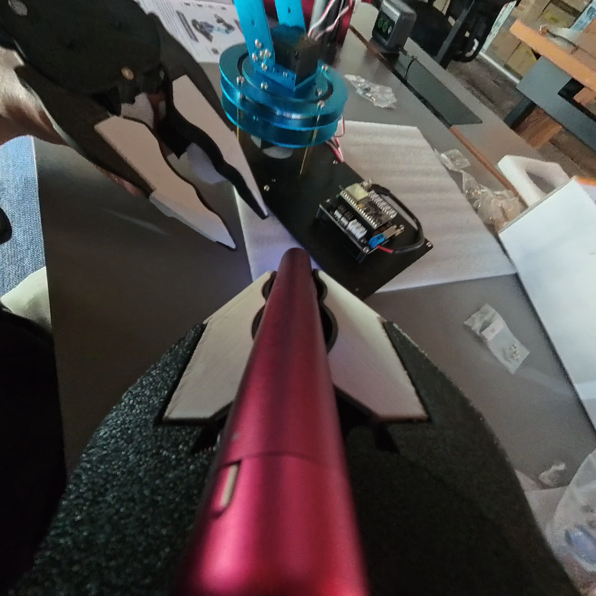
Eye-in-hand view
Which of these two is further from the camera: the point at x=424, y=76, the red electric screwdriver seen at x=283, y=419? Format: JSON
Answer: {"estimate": "point at x=424, y=76"}
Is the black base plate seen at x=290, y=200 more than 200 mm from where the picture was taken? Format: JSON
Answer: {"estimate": true}
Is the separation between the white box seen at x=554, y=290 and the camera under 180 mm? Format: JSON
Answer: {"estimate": false}
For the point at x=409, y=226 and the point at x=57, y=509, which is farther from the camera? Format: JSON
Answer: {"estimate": "point at x=409, y=226"}
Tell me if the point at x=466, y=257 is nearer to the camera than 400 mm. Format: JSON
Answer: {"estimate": true}
